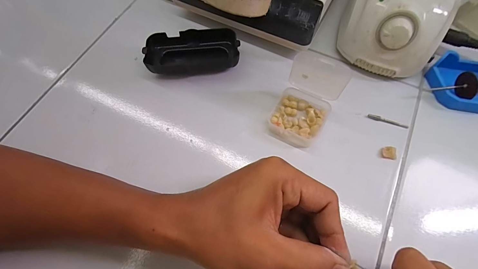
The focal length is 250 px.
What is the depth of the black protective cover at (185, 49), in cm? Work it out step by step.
Endpoints: (142, 53), (238, 49)
Real span ≈ 12.0 cm
Apparent span = √((238 − 142)² + (53 − 49)²) = 96 px
Distance from the camera = focal length × real span ÷ apparent span = 250 × 12.0 ÷ 96 = 31.2 cm
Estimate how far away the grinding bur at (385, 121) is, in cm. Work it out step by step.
Endpoints: (367, 115), (408, 127)
Real span ≈ 4.8 cm
Apparent span = √((408 − 367)² + (127 − 115)²) = 43 px
Distance from the camera = focal length × real span ÷ apparent span = 250 × 4.8 ÷ 43 = 27.9 cm
